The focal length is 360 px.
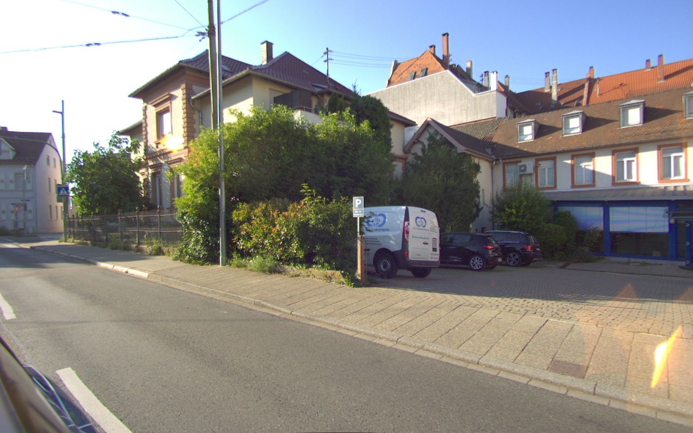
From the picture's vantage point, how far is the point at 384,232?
29.2ft

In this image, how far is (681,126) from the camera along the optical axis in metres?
20.0

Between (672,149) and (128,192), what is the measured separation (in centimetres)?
3112

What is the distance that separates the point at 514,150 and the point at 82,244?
28102mm

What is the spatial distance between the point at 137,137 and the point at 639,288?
90.5ft

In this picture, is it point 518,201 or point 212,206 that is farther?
point 518,201

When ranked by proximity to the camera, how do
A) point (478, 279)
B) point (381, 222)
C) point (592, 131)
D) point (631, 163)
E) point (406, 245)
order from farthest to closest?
point (592, 131) > point (631, 163) > point (478, 279) > point (381, 222) > point (406, 245)

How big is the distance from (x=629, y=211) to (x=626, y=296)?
47.4 ft

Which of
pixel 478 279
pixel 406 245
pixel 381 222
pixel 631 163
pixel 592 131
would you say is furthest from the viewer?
pixel 592 131

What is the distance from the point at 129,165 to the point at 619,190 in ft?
95.9

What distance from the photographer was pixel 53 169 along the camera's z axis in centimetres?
5007

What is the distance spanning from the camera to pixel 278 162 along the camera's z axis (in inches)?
426

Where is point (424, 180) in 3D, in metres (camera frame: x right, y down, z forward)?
(4.13, -1.66, 17.85)

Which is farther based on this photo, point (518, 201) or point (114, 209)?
point (518, 201)

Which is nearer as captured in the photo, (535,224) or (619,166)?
(535,224)

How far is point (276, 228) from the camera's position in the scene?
859cm

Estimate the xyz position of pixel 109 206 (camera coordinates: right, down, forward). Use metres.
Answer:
(-12.30, -0.45, 19.09)

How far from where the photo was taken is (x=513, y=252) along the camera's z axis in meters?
17.4

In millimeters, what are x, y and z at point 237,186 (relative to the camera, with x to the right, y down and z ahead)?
(-2985, -822, 10344)

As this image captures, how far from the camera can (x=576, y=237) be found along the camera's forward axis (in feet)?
66.7

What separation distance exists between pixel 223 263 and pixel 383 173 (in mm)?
6413

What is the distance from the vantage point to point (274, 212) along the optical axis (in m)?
8.90

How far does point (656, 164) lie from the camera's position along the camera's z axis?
20.6 meters
